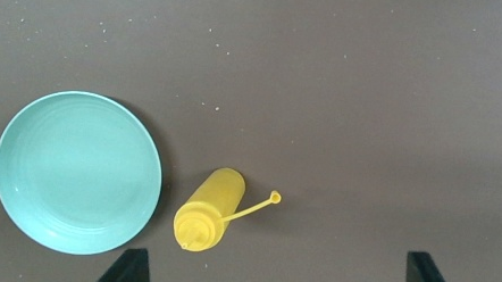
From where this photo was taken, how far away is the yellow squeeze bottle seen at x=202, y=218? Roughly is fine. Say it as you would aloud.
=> four hundred three millimetres
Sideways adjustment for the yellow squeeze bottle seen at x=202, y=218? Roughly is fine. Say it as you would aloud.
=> eighty-six millimetres to the left
